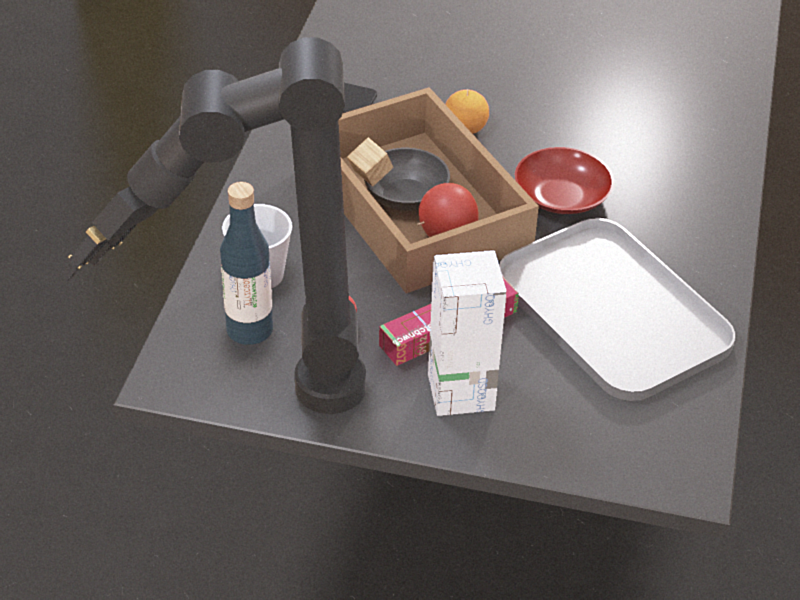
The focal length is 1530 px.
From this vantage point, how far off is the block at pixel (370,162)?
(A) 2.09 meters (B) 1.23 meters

(A)

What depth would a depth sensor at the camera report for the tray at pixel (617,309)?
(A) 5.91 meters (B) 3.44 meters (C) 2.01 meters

(C)

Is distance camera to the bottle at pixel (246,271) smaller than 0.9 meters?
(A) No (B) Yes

(A)

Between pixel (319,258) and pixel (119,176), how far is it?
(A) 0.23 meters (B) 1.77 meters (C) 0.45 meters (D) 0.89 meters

(B)

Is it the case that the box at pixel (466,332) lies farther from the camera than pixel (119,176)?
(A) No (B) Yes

(A)

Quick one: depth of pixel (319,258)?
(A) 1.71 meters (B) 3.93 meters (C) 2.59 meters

(A)

